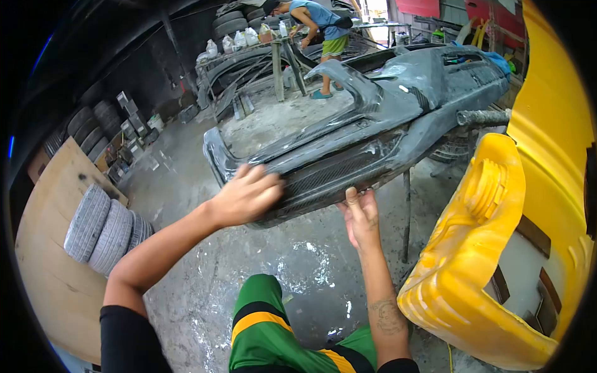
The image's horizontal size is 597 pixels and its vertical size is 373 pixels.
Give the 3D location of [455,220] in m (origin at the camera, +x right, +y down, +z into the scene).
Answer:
(0.187, 0.039, 0.170)

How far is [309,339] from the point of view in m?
0.650

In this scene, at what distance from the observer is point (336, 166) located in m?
0.340

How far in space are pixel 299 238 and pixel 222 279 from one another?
0.512 metres

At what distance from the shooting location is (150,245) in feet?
0.746

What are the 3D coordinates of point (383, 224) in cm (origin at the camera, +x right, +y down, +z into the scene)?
(47.9, 21.4, 99.3)

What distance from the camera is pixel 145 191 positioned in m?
1.892

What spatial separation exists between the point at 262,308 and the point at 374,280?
37.3 cm

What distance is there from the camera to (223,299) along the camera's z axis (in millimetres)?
854

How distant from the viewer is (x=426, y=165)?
1160 mm

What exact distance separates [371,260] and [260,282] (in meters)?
0.429

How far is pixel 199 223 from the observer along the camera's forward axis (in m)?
0.295

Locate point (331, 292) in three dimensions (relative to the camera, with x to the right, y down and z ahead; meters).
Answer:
(0.148, 0.485, 0.779)

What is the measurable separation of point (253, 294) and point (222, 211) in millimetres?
389

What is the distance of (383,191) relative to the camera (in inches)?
44.26

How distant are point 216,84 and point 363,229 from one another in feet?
12.878

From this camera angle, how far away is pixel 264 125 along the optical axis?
1962 millimetres
